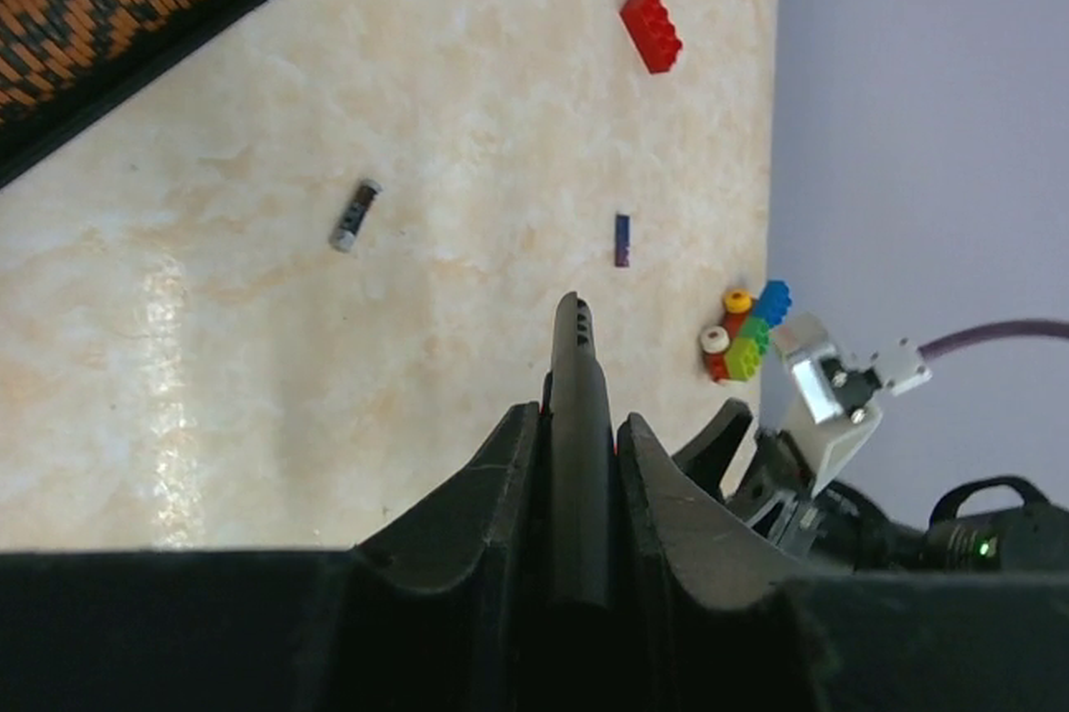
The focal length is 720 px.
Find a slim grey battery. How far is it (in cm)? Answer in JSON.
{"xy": [355, 215], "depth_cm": 38.3}
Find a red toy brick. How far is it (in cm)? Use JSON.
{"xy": [652, 28], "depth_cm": 57.7}
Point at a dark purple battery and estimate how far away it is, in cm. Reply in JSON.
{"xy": [622, 239], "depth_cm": 59.4}
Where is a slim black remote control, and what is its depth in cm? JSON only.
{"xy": [574, 346], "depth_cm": 16.7}
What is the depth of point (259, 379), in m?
0.35
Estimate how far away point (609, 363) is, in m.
0.60
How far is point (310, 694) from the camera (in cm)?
3.5
